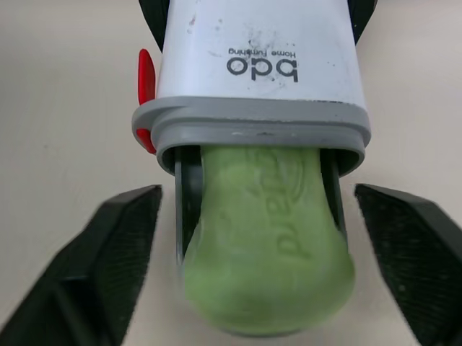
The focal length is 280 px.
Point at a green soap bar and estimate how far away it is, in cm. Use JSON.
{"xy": [270, 270], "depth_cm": 7.2}
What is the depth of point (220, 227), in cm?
7.6
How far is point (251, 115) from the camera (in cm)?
7.5
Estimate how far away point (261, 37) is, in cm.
8.7
